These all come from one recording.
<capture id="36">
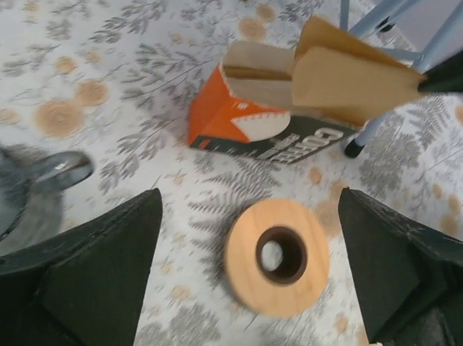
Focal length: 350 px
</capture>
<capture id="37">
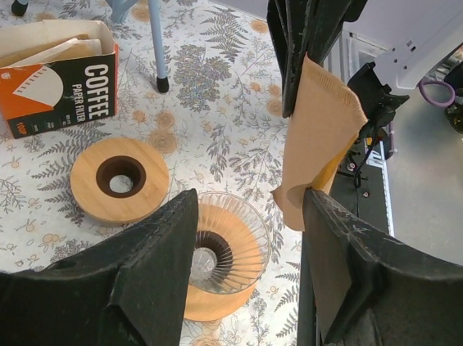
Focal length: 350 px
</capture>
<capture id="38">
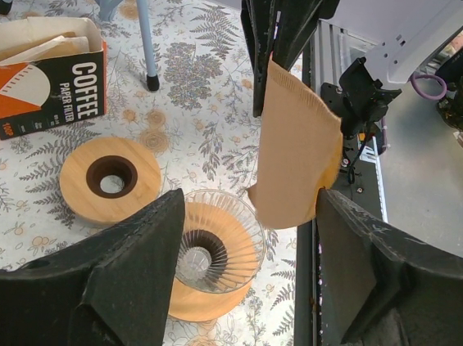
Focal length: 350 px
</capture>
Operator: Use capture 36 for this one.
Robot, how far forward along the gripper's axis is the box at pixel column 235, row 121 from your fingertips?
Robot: Approximately 14.4 cm.
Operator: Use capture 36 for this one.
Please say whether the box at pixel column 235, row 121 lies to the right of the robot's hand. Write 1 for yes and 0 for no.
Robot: 0
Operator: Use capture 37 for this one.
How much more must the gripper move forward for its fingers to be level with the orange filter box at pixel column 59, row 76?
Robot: Approximately 24.9 cm.
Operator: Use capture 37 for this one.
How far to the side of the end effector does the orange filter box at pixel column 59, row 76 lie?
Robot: 22.8 cm to the left.
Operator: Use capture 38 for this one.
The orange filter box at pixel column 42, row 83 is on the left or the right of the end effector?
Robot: Left.
